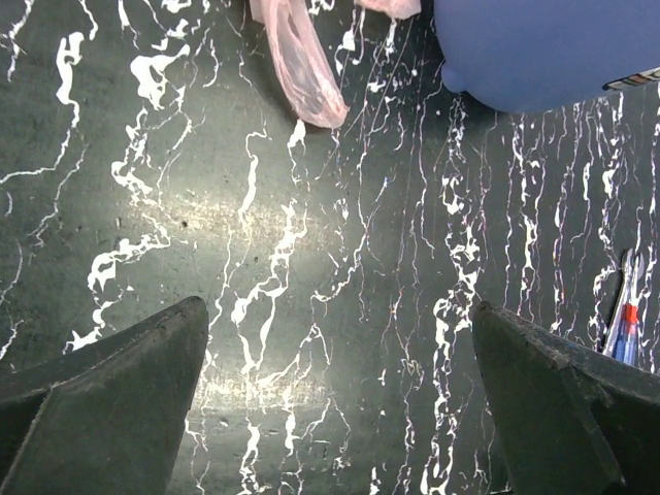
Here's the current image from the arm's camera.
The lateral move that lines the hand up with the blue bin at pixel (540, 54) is 17.3 centimetres right.
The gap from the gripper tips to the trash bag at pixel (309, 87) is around 27.4 centimetres.
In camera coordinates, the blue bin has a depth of 38.7 centimetres.
